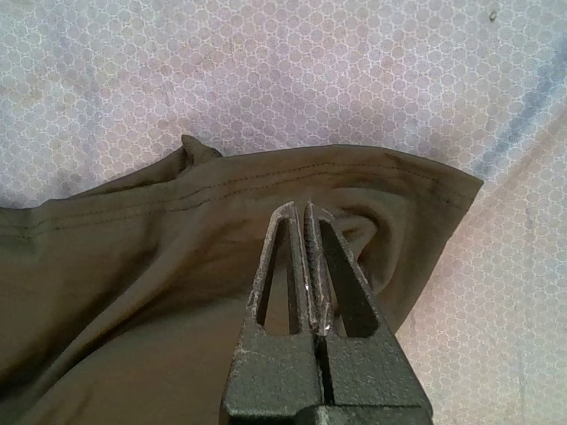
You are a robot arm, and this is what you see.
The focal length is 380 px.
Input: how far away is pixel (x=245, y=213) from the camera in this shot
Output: 22.2 cm
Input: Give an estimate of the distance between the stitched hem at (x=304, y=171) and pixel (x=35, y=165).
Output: 17.9 cm
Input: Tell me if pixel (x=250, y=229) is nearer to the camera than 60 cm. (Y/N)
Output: Y
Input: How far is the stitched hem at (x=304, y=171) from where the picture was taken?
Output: 22.2 cm
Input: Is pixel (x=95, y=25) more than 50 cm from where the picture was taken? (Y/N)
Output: N
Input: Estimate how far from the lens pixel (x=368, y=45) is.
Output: 22.6 cm
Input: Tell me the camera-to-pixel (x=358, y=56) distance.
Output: 22.7 cm
